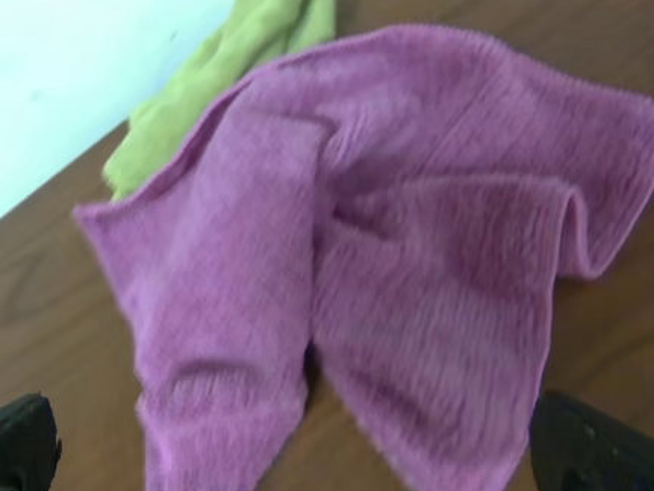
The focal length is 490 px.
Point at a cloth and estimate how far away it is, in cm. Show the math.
Location: (409, 176)
Edge pixels: (108, 277), (600, 273)
Size in the image = √((600 - 108)² + (277 - 273)²) = 492 px
Actual size ≈ 19.8 cm
Distance = focal length × actual size / size in the image = 490 × 19.8 / 492 = 19.7 cm
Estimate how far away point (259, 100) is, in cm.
20.4
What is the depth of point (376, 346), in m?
0.17
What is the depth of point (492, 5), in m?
0.23
